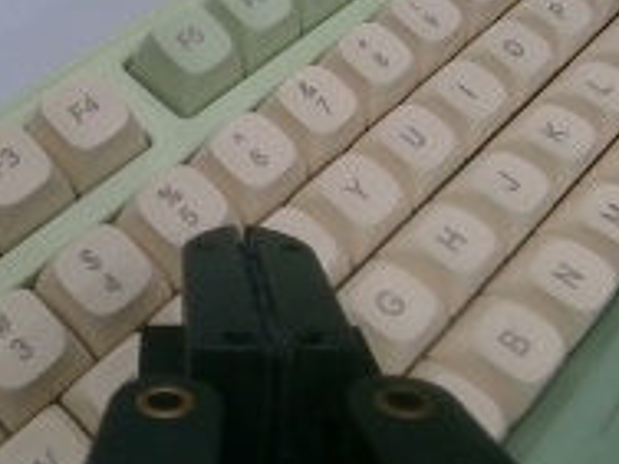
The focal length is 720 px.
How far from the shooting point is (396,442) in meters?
0.066

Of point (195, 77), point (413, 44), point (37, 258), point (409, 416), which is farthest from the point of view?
point (413, 44)

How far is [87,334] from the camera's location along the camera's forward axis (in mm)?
114

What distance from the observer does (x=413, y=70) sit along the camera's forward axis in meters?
0.162

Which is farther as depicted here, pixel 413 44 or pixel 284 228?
pixel 413 44

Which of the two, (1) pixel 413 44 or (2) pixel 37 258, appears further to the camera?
(1) pixel 413 44

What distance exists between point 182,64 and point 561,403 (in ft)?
0.302

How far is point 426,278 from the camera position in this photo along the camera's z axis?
0.441 ft

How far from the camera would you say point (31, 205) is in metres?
0.122

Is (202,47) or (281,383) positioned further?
(202,47)

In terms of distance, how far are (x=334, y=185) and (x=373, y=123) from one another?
0.023 metres

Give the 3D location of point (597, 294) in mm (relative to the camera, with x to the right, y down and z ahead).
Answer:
(50, 11, 140)

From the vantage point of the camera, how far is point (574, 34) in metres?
0.179

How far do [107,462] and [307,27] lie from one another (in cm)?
12.6

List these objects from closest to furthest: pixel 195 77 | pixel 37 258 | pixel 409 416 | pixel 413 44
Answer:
pixel 409 416 < pixel 37 258 < pixel 195 77 < pixel 413 44

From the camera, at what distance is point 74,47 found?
0.191 m

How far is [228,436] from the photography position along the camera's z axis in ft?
0.247

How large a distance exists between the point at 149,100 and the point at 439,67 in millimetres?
65

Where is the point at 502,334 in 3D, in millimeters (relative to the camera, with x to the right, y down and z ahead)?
(32, 18, 131)

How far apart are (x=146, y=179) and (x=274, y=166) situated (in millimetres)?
25

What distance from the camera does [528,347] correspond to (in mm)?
131

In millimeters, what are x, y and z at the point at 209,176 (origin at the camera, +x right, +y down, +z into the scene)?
(-19, -11, 134)

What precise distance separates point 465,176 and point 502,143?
13mm
